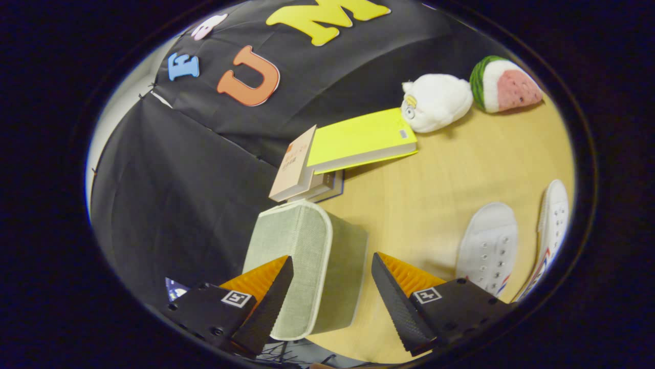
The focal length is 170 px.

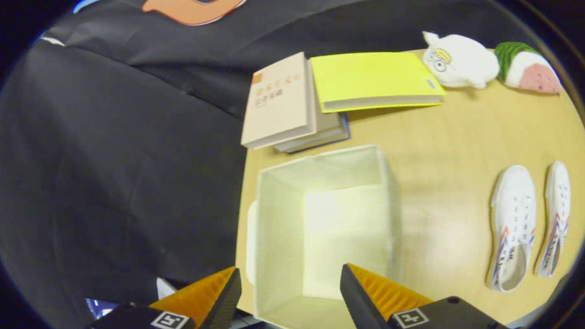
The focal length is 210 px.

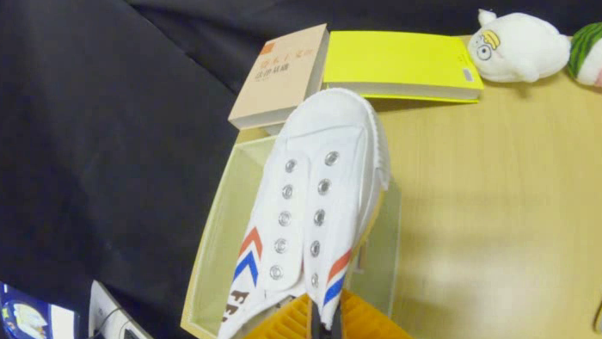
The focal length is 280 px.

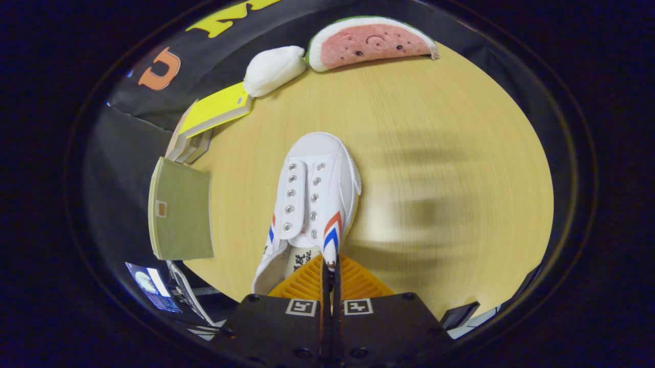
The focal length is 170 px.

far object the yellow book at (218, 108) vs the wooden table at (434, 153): The yellow book.
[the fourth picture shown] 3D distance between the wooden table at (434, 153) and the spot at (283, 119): 285 mm.
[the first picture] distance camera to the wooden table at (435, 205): 256 mm.
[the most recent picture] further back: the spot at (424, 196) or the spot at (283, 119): The spot at (283, 119).
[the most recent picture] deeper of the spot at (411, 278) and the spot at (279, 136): The spot at (279, 136).
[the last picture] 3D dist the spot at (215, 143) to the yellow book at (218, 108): 134 mm.
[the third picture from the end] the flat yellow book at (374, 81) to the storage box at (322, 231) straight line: 365 mm.
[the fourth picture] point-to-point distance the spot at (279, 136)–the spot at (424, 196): 270 mm.
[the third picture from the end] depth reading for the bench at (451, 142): 321 mm.
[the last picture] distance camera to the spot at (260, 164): 289 mm.
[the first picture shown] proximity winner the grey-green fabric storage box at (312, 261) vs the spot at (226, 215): The grey-green fabric storage box at (312, 261).
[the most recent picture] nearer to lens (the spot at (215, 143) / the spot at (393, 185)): The spot at (393, 185).
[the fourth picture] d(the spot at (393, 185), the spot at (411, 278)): 136 mm.
